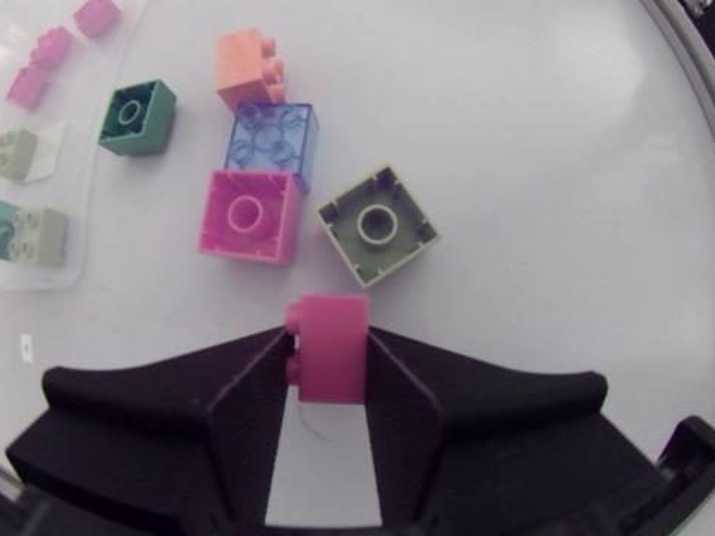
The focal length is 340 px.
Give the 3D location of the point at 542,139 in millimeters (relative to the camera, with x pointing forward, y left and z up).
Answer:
(209, -139, 91)

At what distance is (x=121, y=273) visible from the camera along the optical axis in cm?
20.5

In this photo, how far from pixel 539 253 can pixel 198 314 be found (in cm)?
23.0

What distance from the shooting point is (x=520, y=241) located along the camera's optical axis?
20.5 centimetres

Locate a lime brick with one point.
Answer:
[377, 225]

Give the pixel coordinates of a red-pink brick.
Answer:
(250, 216)

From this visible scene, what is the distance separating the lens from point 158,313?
7.98 inches

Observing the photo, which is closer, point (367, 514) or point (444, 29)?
point (367, 514)

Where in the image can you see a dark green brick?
(140, 115)

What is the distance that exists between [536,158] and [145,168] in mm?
289

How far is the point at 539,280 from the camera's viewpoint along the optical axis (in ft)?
0.668

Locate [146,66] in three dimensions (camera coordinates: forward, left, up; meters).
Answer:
(0.215, 0.183, 0.177)

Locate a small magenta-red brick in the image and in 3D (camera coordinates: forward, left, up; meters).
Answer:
(331, 346), at (0.097, 0.007, -0.023)

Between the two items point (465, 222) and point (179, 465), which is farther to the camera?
point (465, 222)

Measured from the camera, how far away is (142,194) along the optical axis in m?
0.208

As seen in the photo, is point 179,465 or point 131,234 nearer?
point 179,465

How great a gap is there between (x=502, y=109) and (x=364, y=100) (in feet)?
0.335

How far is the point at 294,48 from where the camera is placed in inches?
8.42

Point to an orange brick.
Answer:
(250,67)

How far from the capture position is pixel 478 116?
210mm

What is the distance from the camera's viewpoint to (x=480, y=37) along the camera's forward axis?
21.3cm

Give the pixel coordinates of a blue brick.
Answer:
[274, 137]

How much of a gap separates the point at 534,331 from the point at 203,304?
0.718 ft
